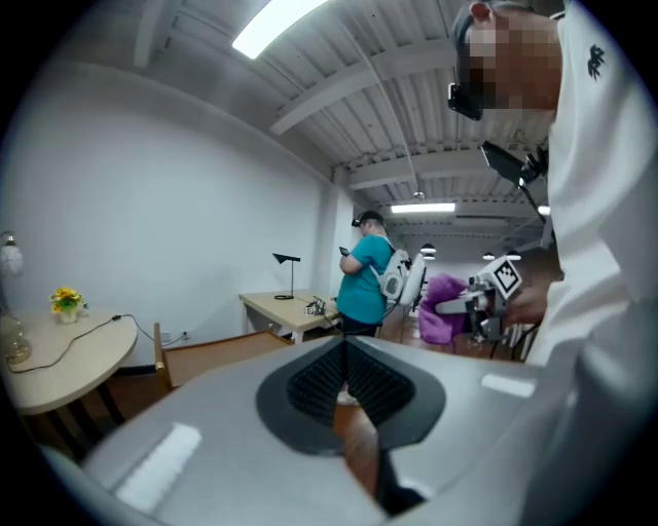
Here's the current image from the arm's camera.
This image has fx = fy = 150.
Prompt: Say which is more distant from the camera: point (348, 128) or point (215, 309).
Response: point (348, 128)

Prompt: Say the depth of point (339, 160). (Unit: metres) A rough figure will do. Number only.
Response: 2.2

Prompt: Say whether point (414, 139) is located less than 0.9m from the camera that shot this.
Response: nope

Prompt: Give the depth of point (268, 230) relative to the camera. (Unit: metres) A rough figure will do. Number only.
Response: 1.6

